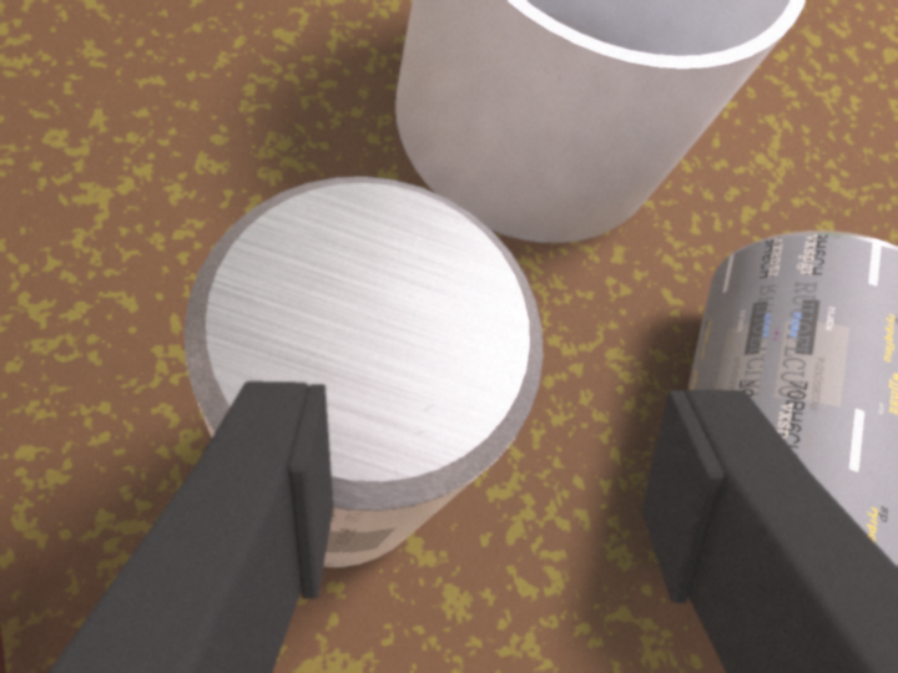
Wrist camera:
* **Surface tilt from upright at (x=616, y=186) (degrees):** 1°
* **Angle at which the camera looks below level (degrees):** 66°
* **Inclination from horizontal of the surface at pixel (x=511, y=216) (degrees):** 89°
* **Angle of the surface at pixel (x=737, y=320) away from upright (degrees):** 21°
